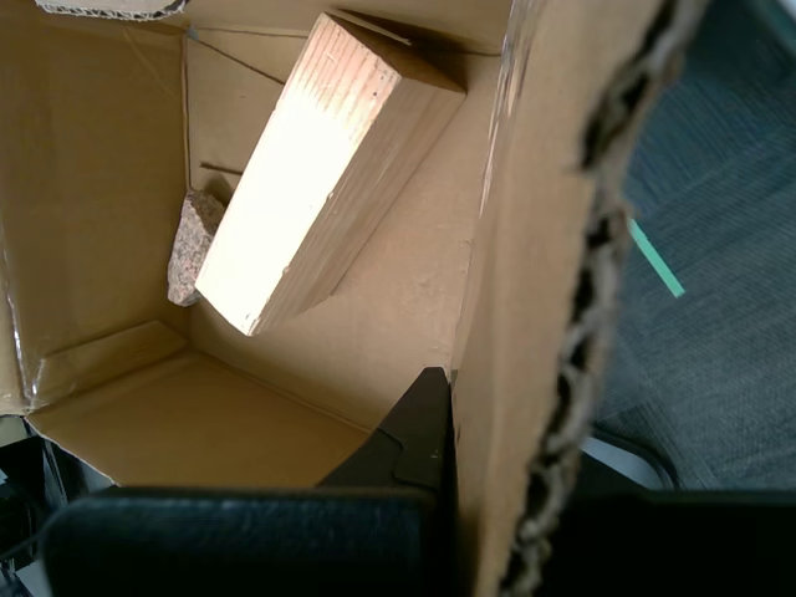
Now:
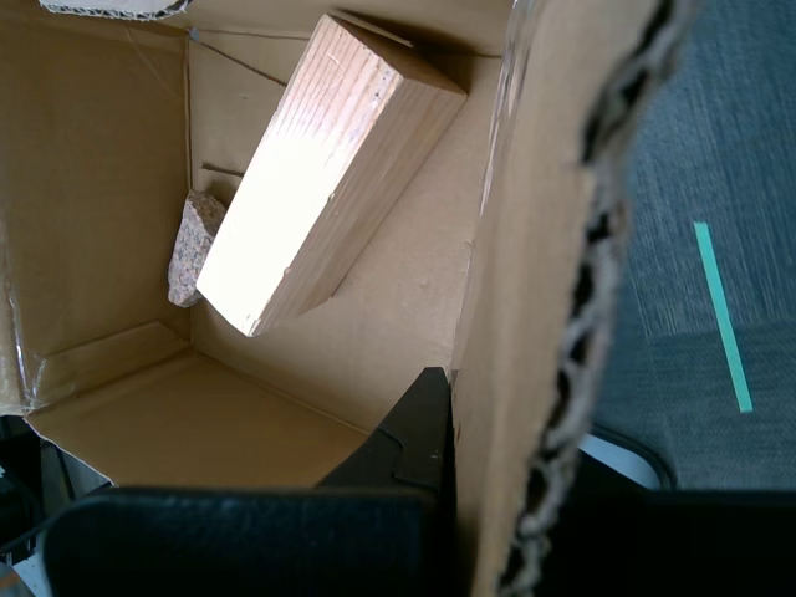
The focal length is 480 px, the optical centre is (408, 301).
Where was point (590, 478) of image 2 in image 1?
on the gripper
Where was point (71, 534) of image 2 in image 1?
on the gripper
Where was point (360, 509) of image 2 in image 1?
on the gripper
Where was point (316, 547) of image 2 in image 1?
on the gripper
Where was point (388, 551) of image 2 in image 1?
on the gripper
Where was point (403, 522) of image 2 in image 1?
on the gripper
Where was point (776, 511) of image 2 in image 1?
on the gripper
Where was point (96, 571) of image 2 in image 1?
on the gripper
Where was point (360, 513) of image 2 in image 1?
on the gripper
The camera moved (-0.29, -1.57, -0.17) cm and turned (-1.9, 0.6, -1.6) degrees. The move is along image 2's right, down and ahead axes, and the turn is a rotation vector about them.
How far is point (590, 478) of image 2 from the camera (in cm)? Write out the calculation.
Same point in image 1: it moves with the camera, so can't triangulate
Depth ≈ 5.9 cm
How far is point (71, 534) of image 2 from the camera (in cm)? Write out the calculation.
Same point in image 1: it moves with the camera, so can't triangulate
Depth ≈ 3.3 cm
